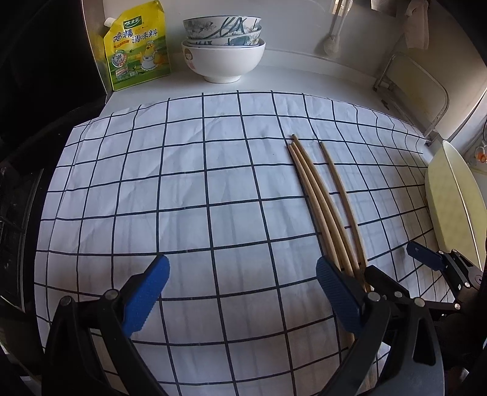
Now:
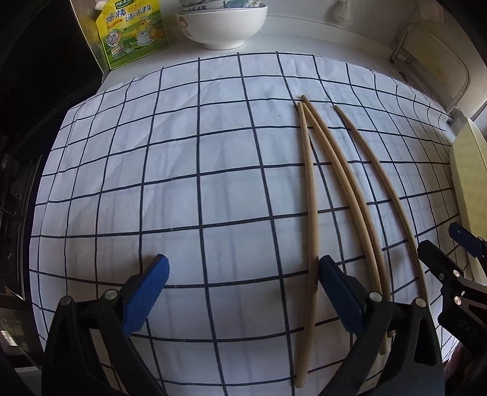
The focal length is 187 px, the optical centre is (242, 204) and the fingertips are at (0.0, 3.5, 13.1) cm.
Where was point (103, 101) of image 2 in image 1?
[110, 124]
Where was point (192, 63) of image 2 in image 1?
[196, 98]
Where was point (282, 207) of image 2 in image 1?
[277, 233]
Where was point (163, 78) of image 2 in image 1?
[170, 110]
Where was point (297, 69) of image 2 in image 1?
[289, 108]
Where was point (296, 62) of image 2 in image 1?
[288, 101]
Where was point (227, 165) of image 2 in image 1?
[231, 198]
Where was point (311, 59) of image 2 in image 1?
[301, 98]
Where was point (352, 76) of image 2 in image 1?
[336, 112]
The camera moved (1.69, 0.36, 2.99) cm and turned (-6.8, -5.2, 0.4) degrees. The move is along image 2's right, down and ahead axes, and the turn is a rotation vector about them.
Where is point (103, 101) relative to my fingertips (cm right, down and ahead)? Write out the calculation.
Same point in image 1: (110, 124)
Lens distortion: too large to triangulate
Depth by eye: about 16.7 cm
Right of the camera: about -18.7 cm
Down from the camera: about -13.7 cm
From the fingertips = (right, down, depth) - fingertips = (-18.7, -13.7, 16.7) - (0.0, 3.5, 13.1) = (-18.7, -17.2, 3.6) cm
Would the fingertips close on that exact spot? no
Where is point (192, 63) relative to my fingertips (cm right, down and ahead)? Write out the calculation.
Same point in image 1: (196, 98)
Lens distortion: too large to triangulate
Depth by eye: about 16.8 cm
Right of the camera: about -6.0 cm
Down from the camera: about -16.7 cm
From the fingertips = (right, down, depth) - fingertips = (-6.0, -16.7, 16.8) - (0.0, 3.5, 13.1) = (-6.0, -20.2, 3.7) cm
Would the fingertips close on that exact spot? no
